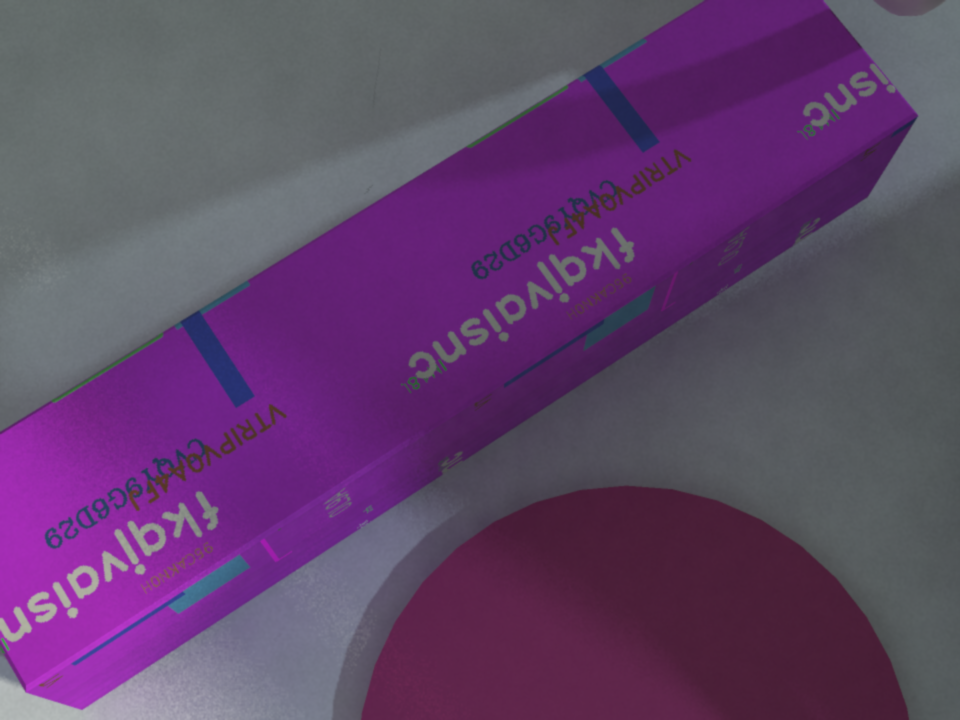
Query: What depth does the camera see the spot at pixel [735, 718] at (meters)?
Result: 0.289 m
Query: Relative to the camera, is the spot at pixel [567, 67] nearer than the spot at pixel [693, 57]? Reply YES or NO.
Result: NO
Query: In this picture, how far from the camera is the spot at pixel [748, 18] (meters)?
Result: 0.291 m
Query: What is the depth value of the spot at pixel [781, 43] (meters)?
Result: 0.289 m
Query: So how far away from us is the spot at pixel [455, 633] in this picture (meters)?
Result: 0.293 m
